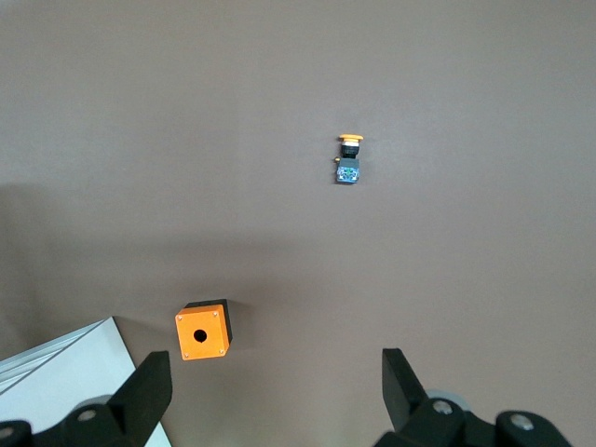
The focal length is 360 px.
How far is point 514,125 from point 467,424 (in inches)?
24.59

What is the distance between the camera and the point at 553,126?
59.5 centimetres

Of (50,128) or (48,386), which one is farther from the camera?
(50,128)

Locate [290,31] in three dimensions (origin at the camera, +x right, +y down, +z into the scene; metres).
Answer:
(-0.016, -0.315, 0.583)

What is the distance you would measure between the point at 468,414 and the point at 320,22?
2.002 ft

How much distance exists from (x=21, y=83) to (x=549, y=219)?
923 mm

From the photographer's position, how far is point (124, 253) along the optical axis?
2.071 feet

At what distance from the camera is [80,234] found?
62.8 cm

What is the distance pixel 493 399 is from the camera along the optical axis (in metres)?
0.65

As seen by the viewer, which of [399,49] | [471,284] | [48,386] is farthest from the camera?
[471,284]

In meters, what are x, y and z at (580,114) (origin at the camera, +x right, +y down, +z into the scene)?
(0.465, -0.184, 0.592)

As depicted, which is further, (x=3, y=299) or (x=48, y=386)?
(x=3, y=299)

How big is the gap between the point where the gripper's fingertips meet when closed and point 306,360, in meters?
0.52

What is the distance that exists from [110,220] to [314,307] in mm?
388

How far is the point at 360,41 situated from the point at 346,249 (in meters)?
0.34

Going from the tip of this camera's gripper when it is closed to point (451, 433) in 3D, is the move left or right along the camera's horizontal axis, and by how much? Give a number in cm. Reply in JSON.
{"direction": "right", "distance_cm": 5.1}

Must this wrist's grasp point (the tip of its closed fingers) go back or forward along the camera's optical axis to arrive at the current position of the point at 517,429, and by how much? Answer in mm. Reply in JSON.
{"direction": "back", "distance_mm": 71}

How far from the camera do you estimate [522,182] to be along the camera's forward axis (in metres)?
0.61

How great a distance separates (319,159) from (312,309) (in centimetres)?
26.2

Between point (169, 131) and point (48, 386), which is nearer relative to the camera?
point (48, 386)

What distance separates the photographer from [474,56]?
583 millimetres

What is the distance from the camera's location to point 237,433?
0.67m

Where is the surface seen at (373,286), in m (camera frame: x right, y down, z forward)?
(0.129, 0.108, 0.632)

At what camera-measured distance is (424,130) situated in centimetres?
59.9

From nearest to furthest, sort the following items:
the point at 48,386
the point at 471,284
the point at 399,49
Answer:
the point at 48,386
the point at 399,49
the point at 471,284

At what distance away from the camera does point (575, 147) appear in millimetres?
598

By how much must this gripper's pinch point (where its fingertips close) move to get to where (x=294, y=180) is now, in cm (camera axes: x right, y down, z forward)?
(0.2, -13.6, 44.8)
